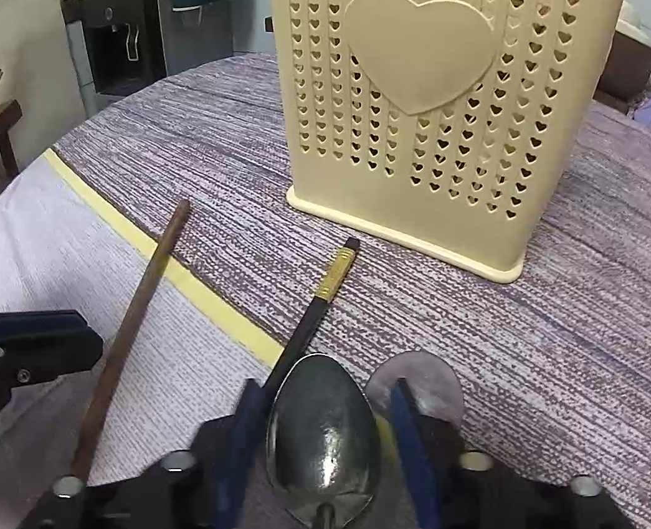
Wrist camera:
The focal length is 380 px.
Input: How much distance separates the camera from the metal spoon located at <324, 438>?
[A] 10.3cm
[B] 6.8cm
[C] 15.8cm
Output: [A] 10.3cm
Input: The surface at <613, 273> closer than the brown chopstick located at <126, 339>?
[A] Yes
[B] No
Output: [B] No
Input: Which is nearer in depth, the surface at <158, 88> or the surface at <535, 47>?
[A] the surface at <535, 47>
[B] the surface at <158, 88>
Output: [A] the surface at <535, 47>
